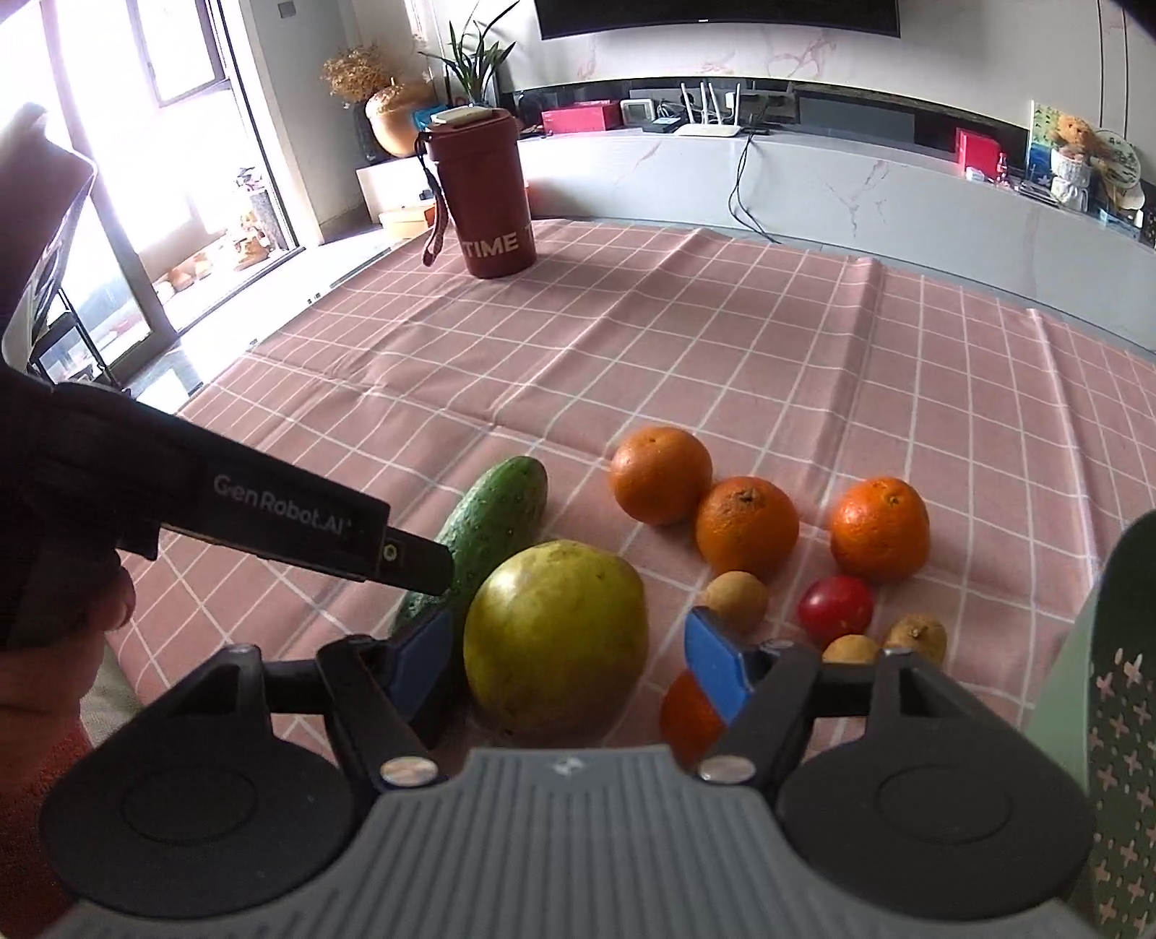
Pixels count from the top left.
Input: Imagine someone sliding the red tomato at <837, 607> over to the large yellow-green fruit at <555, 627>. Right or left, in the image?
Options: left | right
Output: left
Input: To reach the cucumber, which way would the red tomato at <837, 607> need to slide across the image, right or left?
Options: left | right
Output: left
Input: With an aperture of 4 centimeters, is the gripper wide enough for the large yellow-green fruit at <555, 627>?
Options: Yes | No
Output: No
